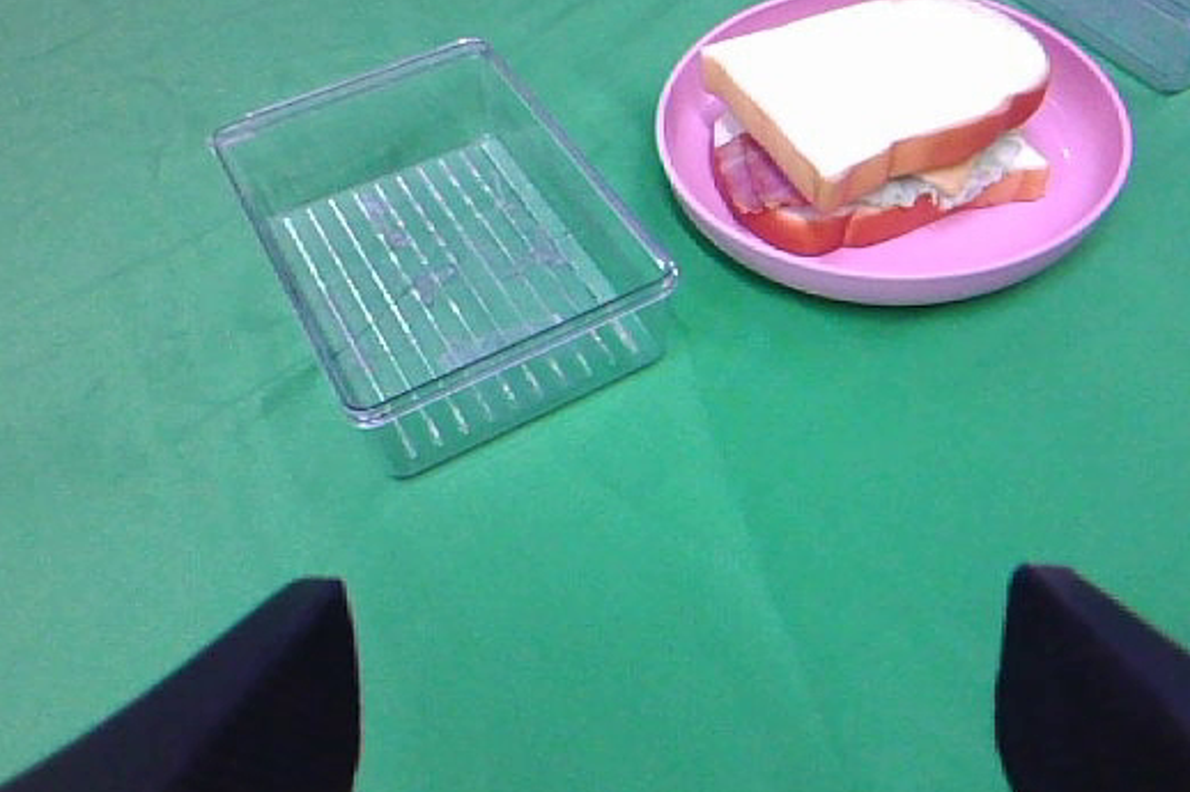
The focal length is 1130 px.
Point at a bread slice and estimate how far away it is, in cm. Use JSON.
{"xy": [869, 92], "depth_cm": 48.9}
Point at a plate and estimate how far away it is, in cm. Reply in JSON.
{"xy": [970, 253], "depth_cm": 49.3}
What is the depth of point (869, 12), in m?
0.529
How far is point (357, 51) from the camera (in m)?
0.619
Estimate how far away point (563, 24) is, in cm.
62.8
